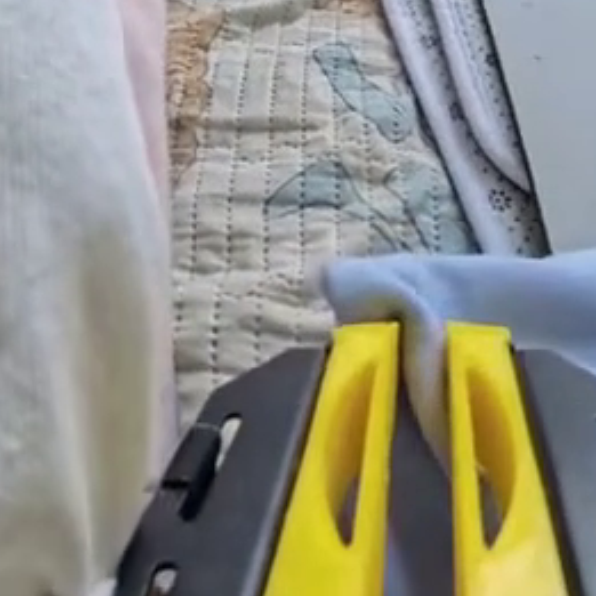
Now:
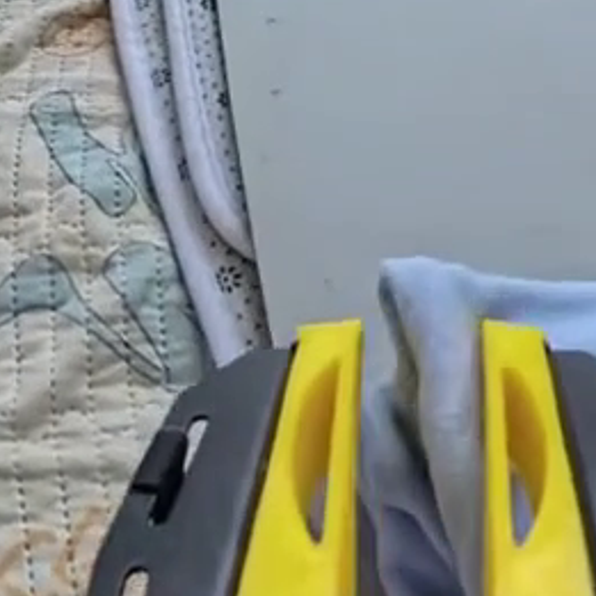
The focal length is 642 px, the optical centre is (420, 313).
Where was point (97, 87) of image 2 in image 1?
[369, 45]
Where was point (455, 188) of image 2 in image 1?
out of view
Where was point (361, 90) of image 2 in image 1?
out of view
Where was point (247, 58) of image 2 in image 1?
[509, 31]
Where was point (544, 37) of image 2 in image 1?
out of view
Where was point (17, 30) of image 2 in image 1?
out of view
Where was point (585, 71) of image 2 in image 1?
out of view
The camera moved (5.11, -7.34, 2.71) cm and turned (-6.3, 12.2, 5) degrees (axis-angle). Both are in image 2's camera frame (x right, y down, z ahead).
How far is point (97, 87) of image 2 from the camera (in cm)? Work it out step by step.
Same point in image 1: (369, 45)
Lens distortion: too large to triangulate
Depth ≈ 30.1 cm
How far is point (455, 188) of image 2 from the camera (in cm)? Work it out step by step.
Same point in image 1: out of view, so can't triangulate
Depth ≈ 30.5 cm
